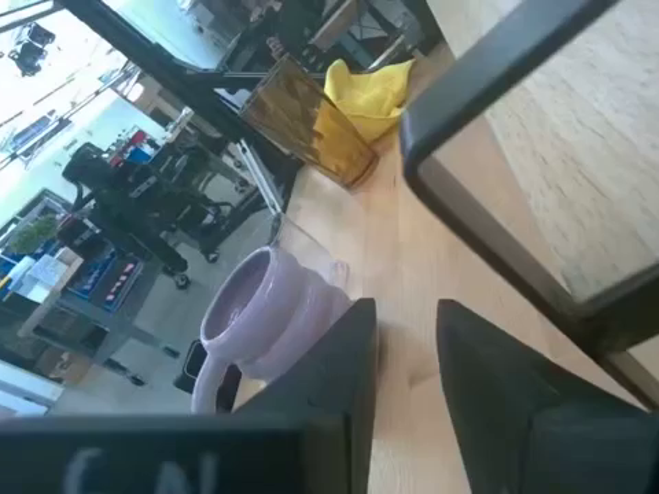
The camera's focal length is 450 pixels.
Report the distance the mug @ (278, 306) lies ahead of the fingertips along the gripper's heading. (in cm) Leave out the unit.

15.7

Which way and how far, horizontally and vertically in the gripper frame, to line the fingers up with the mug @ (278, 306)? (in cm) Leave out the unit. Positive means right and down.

[-7.3, 7.8]

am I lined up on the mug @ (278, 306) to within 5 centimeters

no

